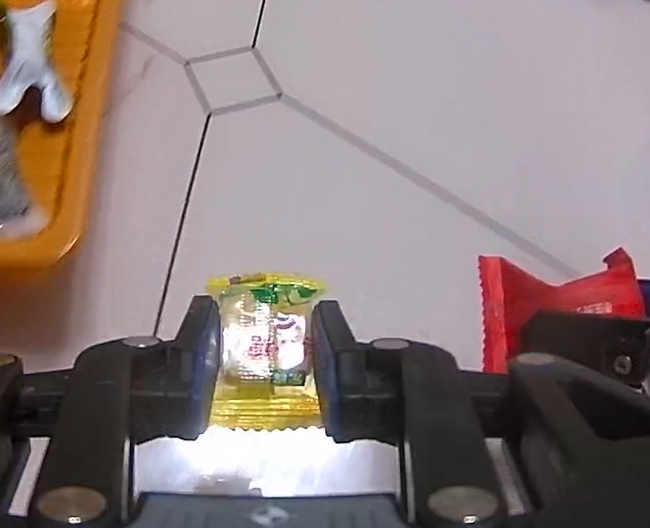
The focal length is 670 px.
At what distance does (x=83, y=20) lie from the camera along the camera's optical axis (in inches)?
15.25

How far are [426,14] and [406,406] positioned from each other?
41.1 centimetres

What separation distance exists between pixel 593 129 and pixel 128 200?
0.29 metres

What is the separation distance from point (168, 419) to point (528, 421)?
54mm

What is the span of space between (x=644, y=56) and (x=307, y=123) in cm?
29.0

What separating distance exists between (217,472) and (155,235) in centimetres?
12.2

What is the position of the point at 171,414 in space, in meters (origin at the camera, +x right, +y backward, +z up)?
(-0.024, -0.102, -0.024)

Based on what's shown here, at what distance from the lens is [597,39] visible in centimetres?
46.6

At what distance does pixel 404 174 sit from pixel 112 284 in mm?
168

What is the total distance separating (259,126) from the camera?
14.52 inches

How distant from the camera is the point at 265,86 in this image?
385 millimetres

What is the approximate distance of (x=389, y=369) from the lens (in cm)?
10.9

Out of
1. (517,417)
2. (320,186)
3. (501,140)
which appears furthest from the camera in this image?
(501,140)

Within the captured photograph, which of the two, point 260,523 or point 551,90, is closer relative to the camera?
point 260,523

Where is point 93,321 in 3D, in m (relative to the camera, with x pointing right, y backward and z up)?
(-0.105, -0.293, -0.029)

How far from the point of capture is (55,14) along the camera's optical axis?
37.6 cm

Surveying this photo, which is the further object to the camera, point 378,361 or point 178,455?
point 178,455

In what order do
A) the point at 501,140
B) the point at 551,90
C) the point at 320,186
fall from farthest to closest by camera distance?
1. the point at 551,90
2. the point at 501,140
3. the point at 320,186

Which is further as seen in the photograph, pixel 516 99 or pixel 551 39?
pixel 551 39

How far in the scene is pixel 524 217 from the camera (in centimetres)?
36.5

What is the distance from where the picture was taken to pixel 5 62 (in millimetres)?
325

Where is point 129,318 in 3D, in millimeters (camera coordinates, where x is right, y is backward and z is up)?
(-89, -298, -26)

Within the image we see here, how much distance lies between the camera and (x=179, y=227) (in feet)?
1.07
